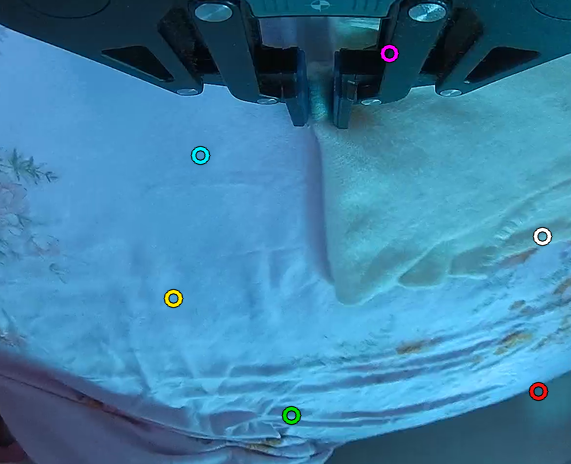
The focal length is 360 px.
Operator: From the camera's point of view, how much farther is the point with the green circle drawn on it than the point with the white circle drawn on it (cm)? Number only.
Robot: 28.9
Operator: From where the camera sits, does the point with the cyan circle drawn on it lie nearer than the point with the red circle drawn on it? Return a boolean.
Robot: True
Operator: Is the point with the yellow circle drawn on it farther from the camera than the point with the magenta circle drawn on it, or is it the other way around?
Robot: point with the yellow circle drawn on it
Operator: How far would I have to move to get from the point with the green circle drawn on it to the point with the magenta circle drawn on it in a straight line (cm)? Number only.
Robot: 57.8
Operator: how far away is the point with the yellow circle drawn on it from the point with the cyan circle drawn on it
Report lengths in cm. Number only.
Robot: 13.8
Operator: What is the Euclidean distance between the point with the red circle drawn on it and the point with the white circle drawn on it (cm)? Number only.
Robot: 170.8
